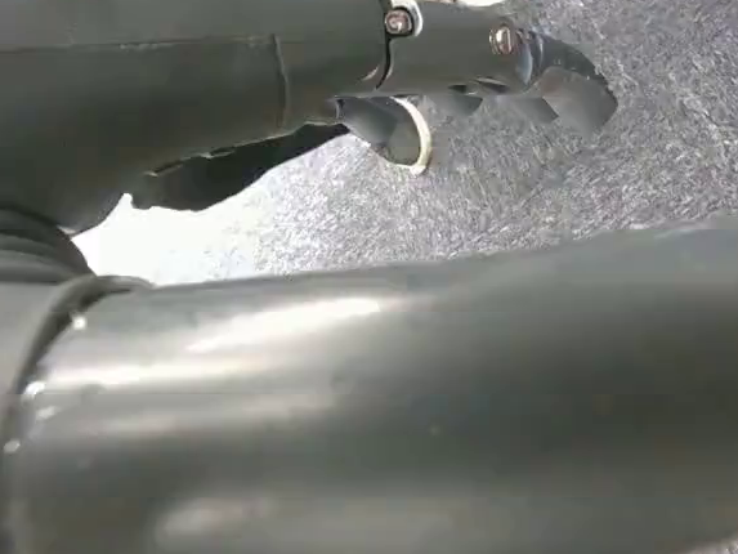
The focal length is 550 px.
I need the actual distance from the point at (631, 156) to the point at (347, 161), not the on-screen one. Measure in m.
0.490 m
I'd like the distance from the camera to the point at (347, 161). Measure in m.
0.927 m
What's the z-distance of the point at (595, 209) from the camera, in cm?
57.3 cm
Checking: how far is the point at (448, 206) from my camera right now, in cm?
73.3 cm
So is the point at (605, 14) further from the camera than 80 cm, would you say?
no
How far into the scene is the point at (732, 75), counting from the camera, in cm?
49.5 cm
